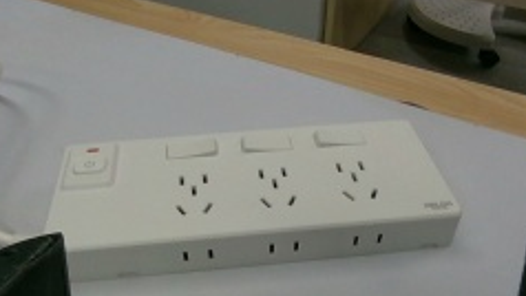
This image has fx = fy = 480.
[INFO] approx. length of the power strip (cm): 21
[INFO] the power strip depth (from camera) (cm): 25
